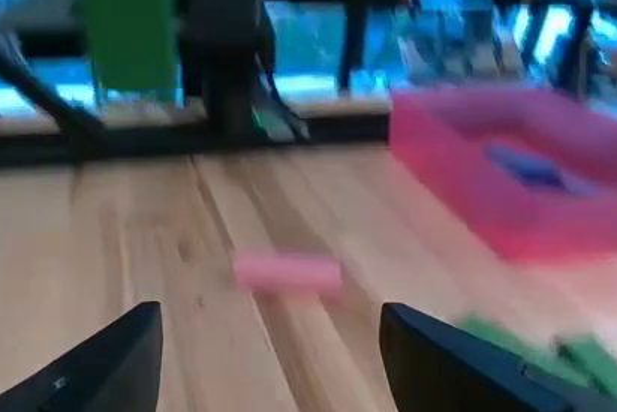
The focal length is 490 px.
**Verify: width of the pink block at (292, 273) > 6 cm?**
no

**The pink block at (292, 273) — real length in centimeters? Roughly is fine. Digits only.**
7

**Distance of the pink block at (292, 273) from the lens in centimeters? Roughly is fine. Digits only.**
34

